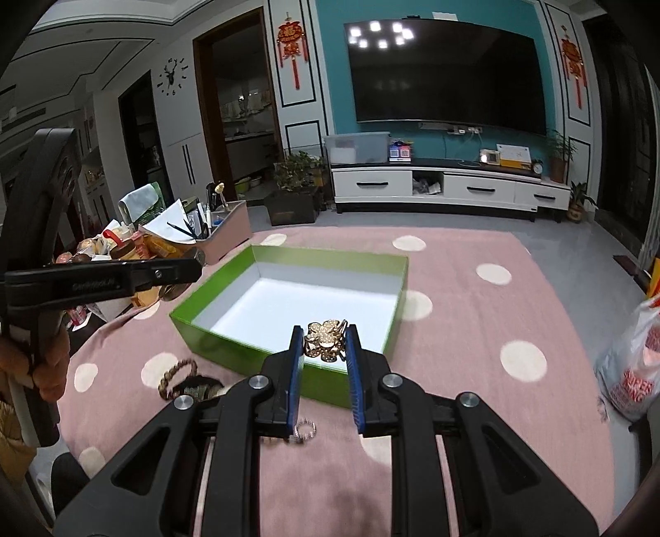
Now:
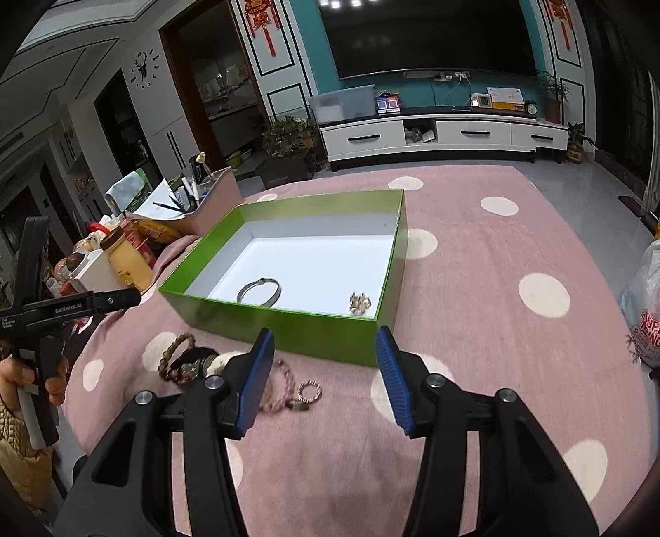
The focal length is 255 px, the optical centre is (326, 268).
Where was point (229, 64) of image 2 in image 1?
[253, 88]
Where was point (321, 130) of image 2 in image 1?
[332, 171]
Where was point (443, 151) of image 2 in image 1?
[447, 205]
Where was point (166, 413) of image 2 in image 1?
on the gripper
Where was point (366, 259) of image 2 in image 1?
[366, 315]
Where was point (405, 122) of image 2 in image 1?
[414, 173]
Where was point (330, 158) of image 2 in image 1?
[337, 199]
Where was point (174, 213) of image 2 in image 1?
[185, 237]
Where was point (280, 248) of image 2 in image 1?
[286, 292]
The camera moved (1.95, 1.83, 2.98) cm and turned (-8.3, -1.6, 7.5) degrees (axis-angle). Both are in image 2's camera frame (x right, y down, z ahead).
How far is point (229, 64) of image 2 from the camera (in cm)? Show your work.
Same point in image 1: (253, 88)
Lens distortion: too large to triangulate
Depth: about 286.3 cm
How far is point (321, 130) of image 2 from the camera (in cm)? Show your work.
Same point in image 1: (332, 171)
Lens distortion: too large to triangulate
Depth: about 166.9 cm
